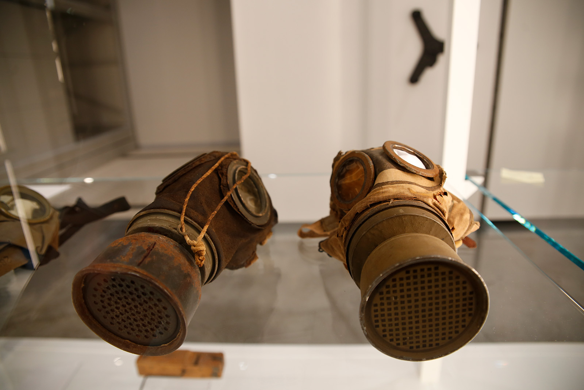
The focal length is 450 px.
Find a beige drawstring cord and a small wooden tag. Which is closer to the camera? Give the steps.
Beige drawstring cord: at (200, 242), depth ≈ 47.4 cm
Small wooden tag: at (182, 364), depth ≈ 56.8 cm
Depths: 47.4 < 56.8
Closer to the camera: beige drawstring cord
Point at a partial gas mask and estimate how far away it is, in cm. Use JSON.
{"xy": [403, 251], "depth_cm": 41.4}
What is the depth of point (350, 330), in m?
0.61
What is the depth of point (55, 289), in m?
0.71
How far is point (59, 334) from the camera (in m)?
0.63
